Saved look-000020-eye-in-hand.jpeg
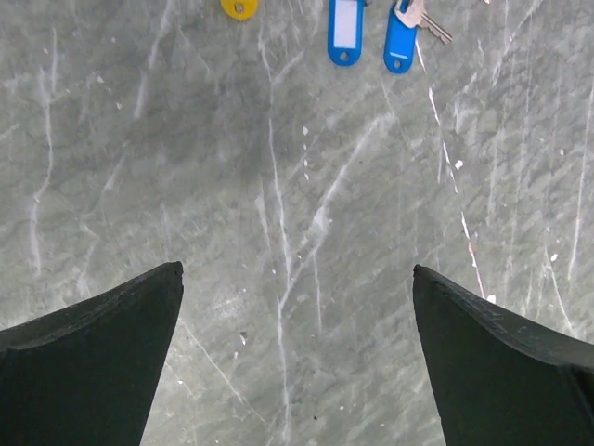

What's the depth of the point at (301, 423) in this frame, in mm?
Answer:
298
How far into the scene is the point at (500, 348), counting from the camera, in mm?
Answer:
78
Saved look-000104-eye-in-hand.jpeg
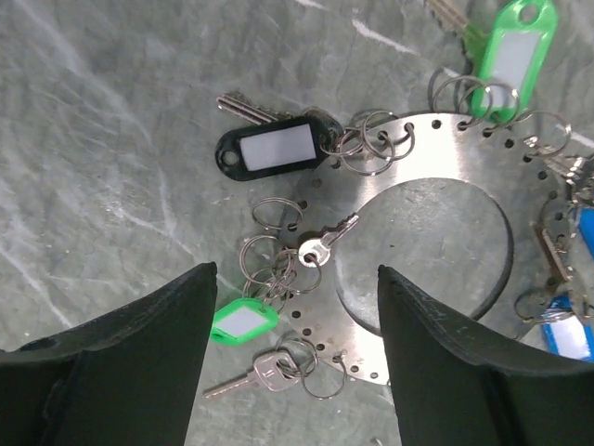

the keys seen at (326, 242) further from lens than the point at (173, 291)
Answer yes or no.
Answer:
yes
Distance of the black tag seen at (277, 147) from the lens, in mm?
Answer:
170
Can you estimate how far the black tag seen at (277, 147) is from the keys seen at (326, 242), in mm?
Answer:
49
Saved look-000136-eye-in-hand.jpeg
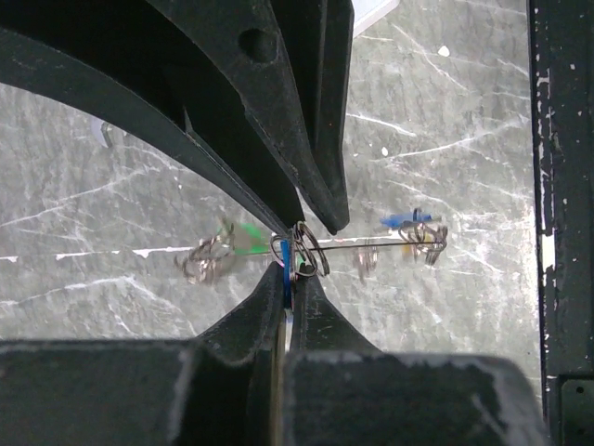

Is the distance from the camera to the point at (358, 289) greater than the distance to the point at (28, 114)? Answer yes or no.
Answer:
no
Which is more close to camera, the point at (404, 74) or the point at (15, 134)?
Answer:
point at (404, 74)
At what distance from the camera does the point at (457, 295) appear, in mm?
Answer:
384
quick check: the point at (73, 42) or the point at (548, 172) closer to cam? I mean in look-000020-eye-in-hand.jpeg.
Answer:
point at (73, 42)
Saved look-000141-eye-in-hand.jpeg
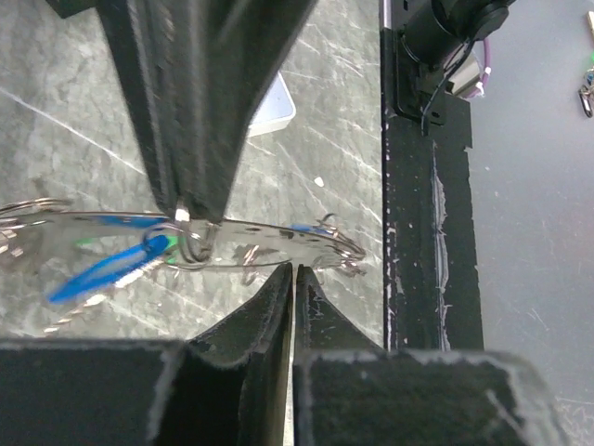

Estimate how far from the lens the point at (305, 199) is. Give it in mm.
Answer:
385
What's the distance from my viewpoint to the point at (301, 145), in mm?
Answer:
399
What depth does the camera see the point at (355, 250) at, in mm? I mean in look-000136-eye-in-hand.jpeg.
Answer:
407
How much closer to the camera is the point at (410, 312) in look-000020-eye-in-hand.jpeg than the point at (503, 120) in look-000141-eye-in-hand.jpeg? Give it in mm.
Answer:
205
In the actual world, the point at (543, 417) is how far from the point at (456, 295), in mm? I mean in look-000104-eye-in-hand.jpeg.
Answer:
158
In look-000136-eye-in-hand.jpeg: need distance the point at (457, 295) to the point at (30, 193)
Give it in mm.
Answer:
518
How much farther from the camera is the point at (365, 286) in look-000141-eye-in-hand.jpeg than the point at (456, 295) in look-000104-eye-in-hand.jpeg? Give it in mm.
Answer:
188
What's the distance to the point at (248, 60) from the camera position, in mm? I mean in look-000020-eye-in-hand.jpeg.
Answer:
246
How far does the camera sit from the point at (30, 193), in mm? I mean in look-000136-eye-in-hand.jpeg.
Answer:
510
